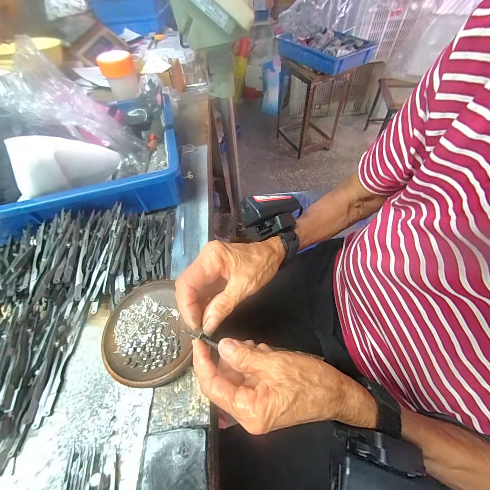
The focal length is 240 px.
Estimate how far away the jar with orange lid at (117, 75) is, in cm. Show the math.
Opposite edges: (111, 50), (125, 100)
Actual span ≈ 11.2 cm
Apparent span = √((125 - 111)² + (100 - 50)²) = 52 px
Distance from the camera = focal length · actual span / apparent span = 240 · 11.2 / 52 = 51.7 cm
